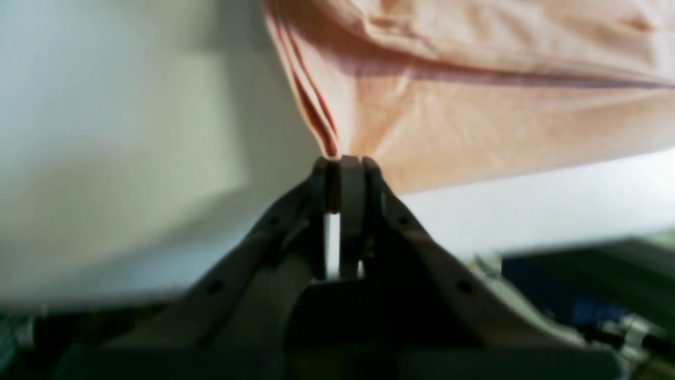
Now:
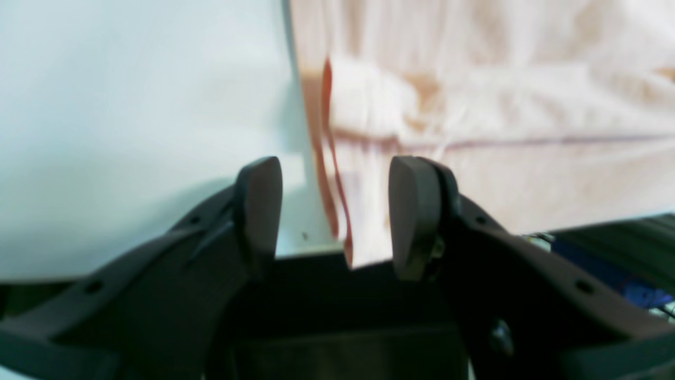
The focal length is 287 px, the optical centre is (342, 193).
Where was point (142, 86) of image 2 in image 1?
[40, 82]
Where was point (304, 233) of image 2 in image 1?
hidden
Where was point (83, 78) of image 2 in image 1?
out of view
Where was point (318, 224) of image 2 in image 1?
hidden
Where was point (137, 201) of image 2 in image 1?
[30, 226]
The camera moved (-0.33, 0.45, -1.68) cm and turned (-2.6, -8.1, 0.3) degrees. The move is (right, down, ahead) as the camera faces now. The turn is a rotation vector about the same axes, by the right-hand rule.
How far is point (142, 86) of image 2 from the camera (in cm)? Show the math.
Same point in image 1: (40, 82)
Lens distortion: too large to triangulate
Estimated depth ≈ 14.0 cm
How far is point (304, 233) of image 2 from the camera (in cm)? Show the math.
Same point in image 1: hidden, so can't triangulate
Estimated depth ≈ 16.0 cm
